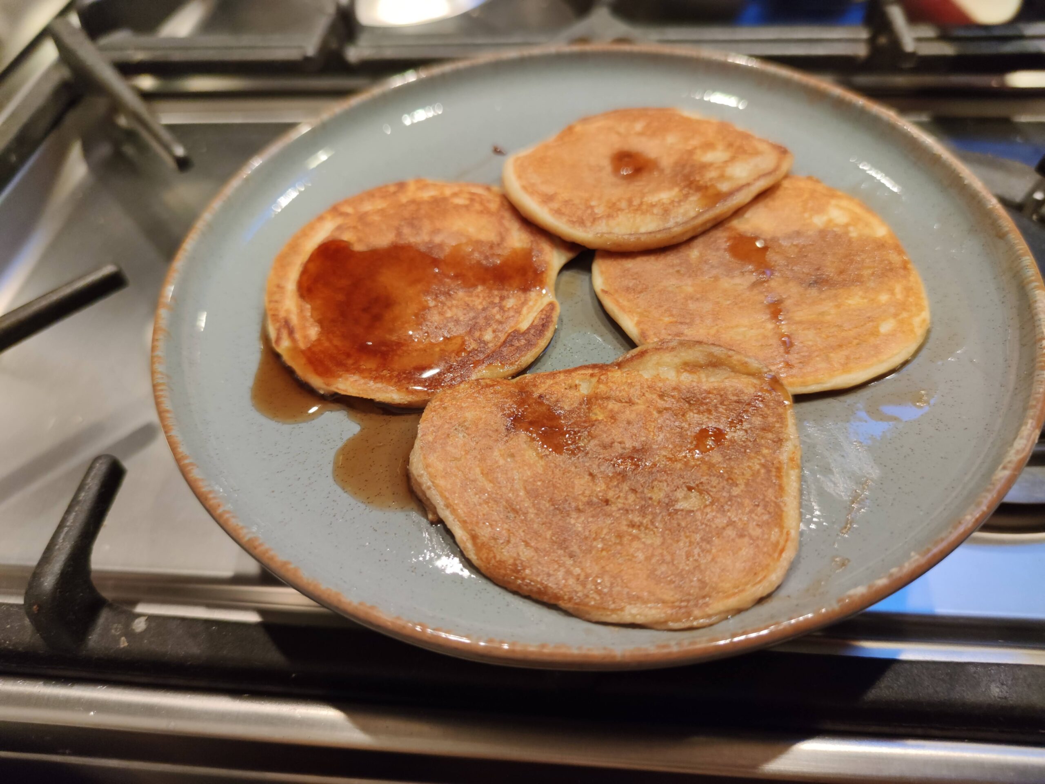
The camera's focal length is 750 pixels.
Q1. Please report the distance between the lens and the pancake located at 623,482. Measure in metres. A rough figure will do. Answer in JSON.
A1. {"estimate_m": 0.21}

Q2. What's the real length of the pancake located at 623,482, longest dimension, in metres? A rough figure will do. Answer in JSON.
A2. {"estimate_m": 0.11}

